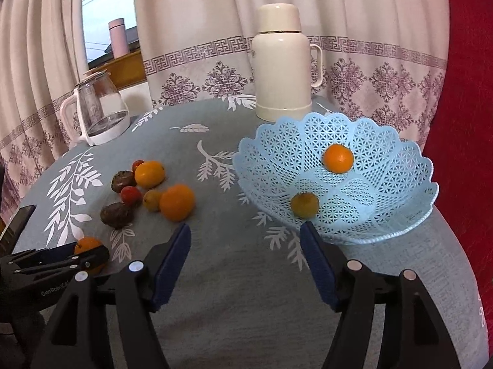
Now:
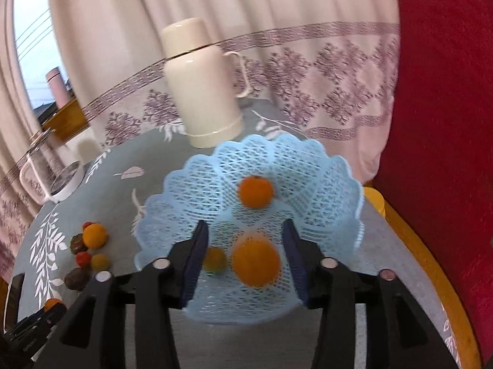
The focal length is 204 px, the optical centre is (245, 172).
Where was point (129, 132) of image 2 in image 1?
[184, 97]
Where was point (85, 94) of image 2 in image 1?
[150, 49]
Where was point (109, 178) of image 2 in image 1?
[163, 130]
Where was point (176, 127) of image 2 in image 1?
[240, 100]
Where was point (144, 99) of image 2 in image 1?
[209, 69]
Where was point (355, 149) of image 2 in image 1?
hidden
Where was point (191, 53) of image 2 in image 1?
[283, 33]
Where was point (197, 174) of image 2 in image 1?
[285, 134]
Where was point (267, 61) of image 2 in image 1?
[333, 65]
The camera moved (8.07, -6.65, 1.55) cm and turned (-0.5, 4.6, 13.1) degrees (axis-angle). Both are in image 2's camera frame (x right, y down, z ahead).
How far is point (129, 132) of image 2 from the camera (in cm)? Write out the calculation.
In image 1: (184, 97)
Lens distortion: too large to triangulate
Depth ~ 58.8 cm
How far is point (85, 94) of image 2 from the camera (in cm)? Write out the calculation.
In image 1: (150, 49)
Lens distortion: too large to triangulate
Depth ~ 44.1 cm
